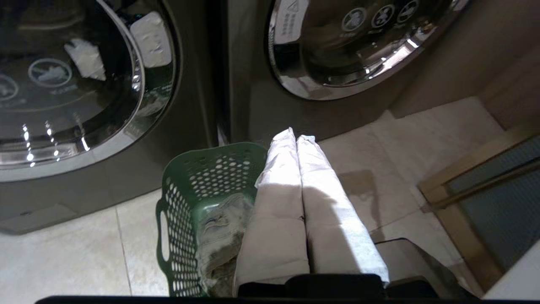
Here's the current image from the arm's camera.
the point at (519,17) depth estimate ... 82.9 cm.
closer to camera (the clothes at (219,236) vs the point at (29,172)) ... The point at (29,172).
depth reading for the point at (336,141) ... 113.4 cm.
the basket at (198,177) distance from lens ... 80.3 cm.
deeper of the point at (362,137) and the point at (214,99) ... The point at (362,137).
